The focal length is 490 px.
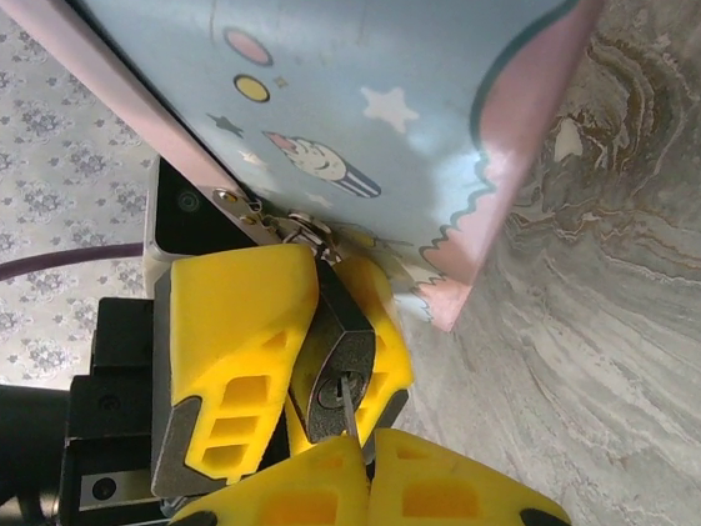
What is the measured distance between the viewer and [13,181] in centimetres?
71.4

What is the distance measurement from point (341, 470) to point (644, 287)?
0.13 m

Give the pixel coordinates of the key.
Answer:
[350,425]

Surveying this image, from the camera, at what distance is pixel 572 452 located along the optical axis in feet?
0.66

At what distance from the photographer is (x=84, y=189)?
0.73 m

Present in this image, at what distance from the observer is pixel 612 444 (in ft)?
0.57

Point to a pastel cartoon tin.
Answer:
(336, 71)

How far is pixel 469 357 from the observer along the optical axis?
32.3 cm

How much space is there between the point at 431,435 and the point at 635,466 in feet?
0.88

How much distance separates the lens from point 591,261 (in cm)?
18.8

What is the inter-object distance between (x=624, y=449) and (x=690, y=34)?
13.6 cm

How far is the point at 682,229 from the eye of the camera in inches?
5.59

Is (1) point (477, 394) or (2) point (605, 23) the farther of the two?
(1) point (477, 394)

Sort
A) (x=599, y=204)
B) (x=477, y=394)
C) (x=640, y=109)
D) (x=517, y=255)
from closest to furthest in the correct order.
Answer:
(x=640, y=109) < (x=599, y=204) < (x=517, y=255) < (x=477, y=394)

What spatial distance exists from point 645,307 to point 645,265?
0.56 inches

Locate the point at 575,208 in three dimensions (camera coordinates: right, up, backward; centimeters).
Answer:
(9.3, 2.3, -19.9)

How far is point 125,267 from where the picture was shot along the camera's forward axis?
2.413ft

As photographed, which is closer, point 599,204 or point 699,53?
point 699,53

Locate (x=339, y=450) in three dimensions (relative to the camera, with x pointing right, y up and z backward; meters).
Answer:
(-0.002, -0.032, -0.081)

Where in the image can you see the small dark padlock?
(336, 346)
